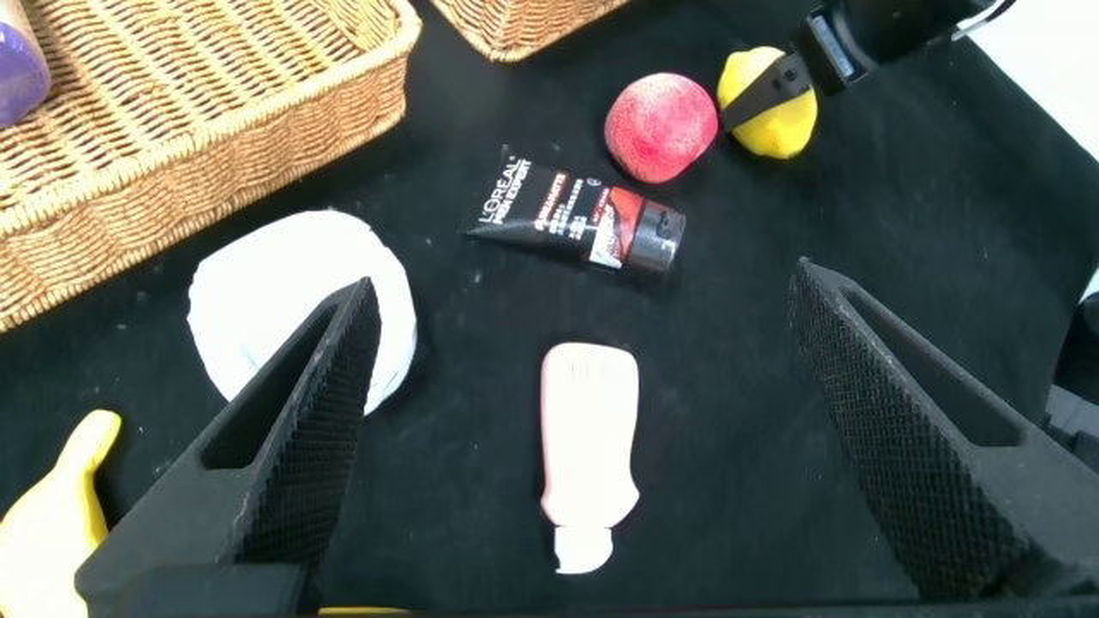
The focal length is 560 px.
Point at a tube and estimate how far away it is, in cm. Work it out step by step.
Position in the image: (552, 212)
Edge pixels: (487, 194), (678, 242)
Size in pixels = √((678 − 487)² + (242 − 194)²) = 197 px
Real size ≈ 12.2 cm
Distance from the camera = focal length × real size ÷ size in pixels = 560 × 12.2 ÷ 197 = 34.7 cm
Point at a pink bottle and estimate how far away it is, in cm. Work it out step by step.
Position in the image: (589, 371)
Edge pixels: (589, 345), (589, 570)
Size in pixels = 570 − 345 = 225 px
Real size ≈ 11.2 cm
Distance from the camera = focal length × real size ÷ size in pixels = 560 × 11.2 ÷ 225 = 27.9 cm
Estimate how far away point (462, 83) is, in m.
0.382
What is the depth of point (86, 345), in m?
0.256
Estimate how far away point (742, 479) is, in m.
0.333
